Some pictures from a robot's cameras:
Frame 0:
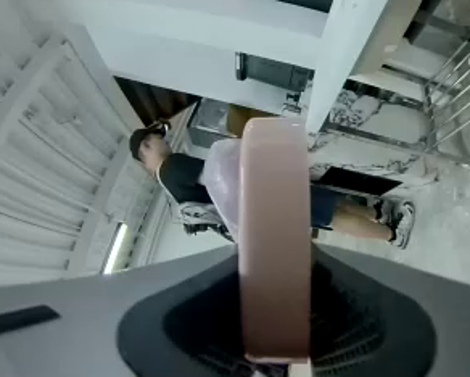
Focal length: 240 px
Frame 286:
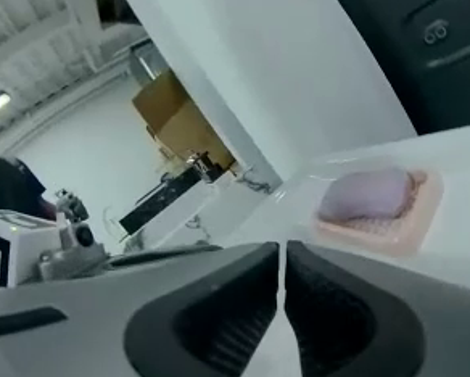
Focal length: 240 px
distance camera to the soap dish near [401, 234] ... 16.5 cm.
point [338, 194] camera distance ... 22.7 cm.
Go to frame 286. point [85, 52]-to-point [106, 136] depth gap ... 62.9 cm.
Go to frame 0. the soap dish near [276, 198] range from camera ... 8.7 cm.
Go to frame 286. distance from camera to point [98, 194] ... 305.3 cm.
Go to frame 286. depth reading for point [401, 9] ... 31.6 cm.
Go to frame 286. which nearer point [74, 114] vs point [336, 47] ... Point [336, 47].
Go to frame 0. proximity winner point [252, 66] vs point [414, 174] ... Point [414, 174].
